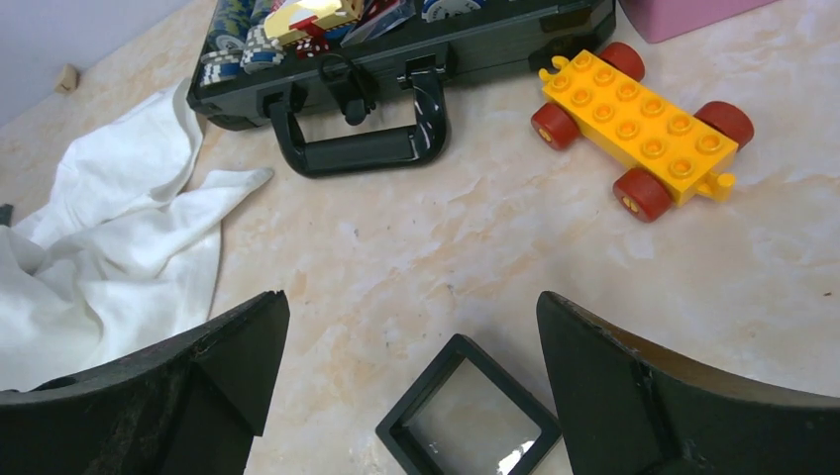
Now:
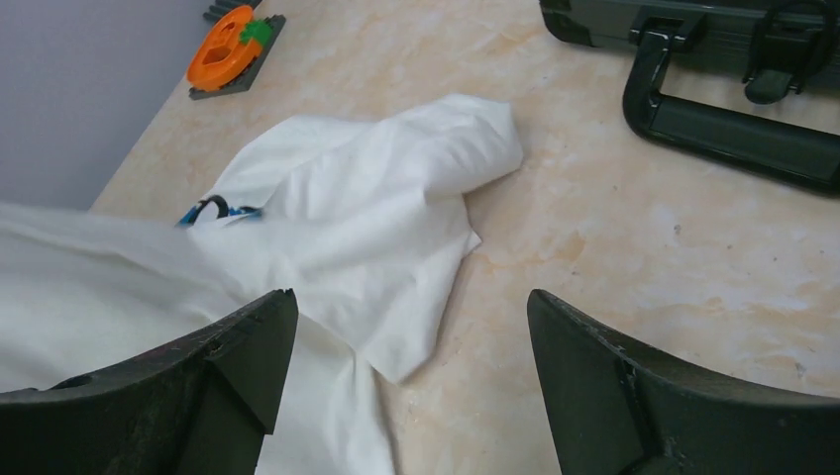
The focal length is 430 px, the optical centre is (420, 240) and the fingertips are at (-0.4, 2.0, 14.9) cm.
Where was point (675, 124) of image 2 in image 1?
[321, 160]
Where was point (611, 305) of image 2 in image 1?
[338, 312]
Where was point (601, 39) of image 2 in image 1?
[258, 119]
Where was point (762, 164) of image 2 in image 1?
[378, 163]
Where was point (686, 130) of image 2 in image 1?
[328, 161]
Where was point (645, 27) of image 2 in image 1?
[265, 104]
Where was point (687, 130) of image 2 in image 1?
[329, 161]
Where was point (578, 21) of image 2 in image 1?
[234, 114]
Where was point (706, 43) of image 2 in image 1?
[310, 98]
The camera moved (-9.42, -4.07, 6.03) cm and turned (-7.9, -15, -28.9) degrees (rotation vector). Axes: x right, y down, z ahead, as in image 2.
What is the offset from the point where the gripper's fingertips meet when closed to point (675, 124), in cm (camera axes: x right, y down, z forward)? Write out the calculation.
In image 1: (321, 160)
Lens distortion: small
Corrected for the turn = (321, 160) rotated by (7.9, 15, 28.9) degrees = (496, 89)
Shift in x = 496 - 675 = -179 px
Pixels from centre = 496 - 420 = 76 px
Depth = (focal length * move right - pixels from centre * move ahead) / shift = (430 * (-9.42) - 76 * 6.03) / (-179) = (-4050.6 - 458.28) / (-179) = -4508.88 / (-179) = 25.2 cm
Right of the camera: about 15.1 cm
Down from the camera: about -6.9 cm
Offset = (right, down, depth) - fingertips = (15.1, -6.9, 25.2) - (-0.4, 2.0, 14.9) = (15.5, -8.9, 10.3) cm
If I closed now, would that point be between the fingertips? no
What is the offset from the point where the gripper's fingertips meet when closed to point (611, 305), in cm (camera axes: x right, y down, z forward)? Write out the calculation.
In image 1: (338, 312)
Lens distortion: small
Corrected for the turn = (338, 312) rotated by (7.9, 15, 28.9) degrees = (438, 234)
Shift in x = 438 - 611 = -173 px
Pixels from centre = 438 - 420 = 18 px
Depth = (focal length * move right - pixels from centre * move ahead) / shift = (430 * (-9.42) - 18 * 6.03) / (-173) = (-4050.6 - 108.54) / (-173) = -4159.14 / (-173) = 24.0 cm
Right of the camera = (x - centre x) * depth / focal length = (611 - 420) * 24.0 / 430 = 10.7 cm
Down from the camera = (y - centre y) * depth / focal length = (305 - 240) * 24.0 / 430 = 3.6 cm
Offset = (right, down, depth) - fingertips = (10.7, 3.6, 24.0) - (-0.4, 2.0, 14.9) = (11.1, 1.6, 9.1) cm
If I closed now, would that point be between the fingertips? no
